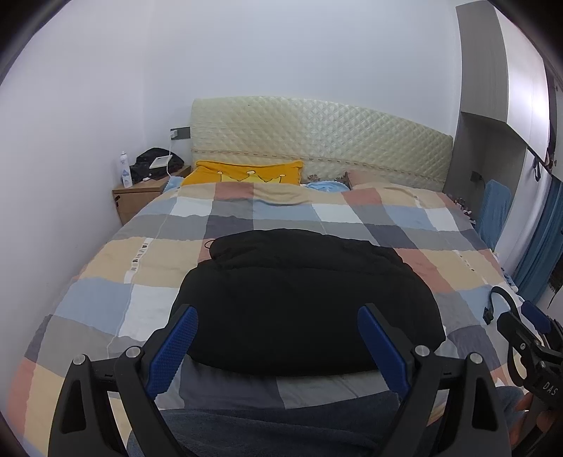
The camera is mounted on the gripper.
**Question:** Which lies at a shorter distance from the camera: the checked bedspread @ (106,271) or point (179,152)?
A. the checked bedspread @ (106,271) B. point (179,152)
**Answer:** A

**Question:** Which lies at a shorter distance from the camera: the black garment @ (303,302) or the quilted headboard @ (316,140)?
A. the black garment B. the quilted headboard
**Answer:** A

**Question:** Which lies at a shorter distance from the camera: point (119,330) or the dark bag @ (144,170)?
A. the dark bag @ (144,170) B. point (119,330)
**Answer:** B

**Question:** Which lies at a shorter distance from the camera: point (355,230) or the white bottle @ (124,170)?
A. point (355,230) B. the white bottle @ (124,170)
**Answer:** A

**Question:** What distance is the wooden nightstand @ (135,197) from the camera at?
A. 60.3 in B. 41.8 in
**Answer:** B

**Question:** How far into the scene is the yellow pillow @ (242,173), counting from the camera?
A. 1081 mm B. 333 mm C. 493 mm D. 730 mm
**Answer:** A

